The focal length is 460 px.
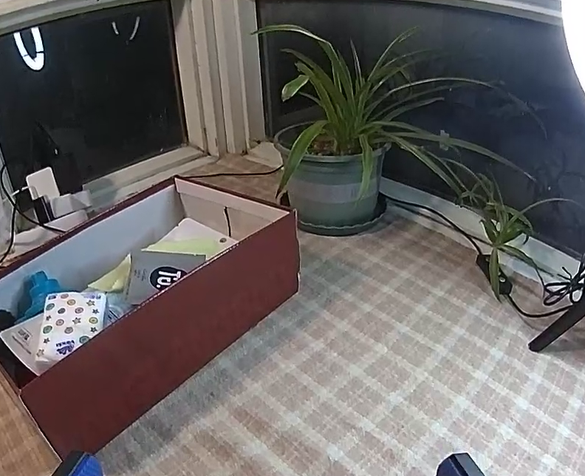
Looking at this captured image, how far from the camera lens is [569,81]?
440mm

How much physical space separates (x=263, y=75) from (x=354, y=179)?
0.36 m

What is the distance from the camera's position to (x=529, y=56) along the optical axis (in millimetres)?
465

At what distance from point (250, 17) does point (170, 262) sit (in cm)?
53.3

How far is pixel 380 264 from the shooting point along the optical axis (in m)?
0.54

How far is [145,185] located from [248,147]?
0.21 metres

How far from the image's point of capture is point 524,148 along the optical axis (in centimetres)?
51.9

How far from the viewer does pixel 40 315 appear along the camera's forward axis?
36.9cm

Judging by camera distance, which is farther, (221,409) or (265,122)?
(265,122)

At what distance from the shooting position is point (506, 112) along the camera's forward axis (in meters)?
0.52

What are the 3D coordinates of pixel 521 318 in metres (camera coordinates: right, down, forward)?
(0.254, 0.078, 0.455)

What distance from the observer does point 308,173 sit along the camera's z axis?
565 millimetres

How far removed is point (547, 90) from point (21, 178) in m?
0.76

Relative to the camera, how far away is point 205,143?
86.6 cm

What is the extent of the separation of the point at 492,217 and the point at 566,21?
0.843ft

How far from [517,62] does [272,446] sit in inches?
19.78

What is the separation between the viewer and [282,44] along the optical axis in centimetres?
75.1

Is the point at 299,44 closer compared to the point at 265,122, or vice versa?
the point at 299,44

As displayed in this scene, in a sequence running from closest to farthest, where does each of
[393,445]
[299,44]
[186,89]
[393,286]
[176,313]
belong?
[393,445], [176,313], [393,286], [299,44], [186,89]

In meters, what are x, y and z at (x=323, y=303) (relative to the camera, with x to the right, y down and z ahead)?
(0.034, 0.069, 0.482)

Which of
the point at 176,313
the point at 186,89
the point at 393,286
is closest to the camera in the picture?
the point at 176,313

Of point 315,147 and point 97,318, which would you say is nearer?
point 97,318

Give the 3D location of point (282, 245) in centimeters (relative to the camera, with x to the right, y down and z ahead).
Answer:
(-1.0, 0.7, 45.1)
